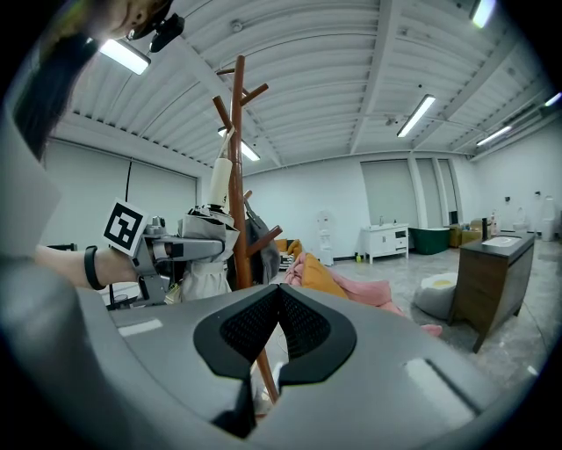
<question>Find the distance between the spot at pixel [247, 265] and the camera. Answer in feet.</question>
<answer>0.9</answer>
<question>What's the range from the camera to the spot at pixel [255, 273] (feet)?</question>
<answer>0.9</answer>
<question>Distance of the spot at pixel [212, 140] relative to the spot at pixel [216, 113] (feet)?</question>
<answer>2.5</answer>
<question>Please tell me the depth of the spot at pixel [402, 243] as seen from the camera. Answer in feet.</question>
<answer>7.5</answer>
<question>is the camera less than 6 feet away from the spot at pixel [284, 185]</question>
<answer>No.</answer>
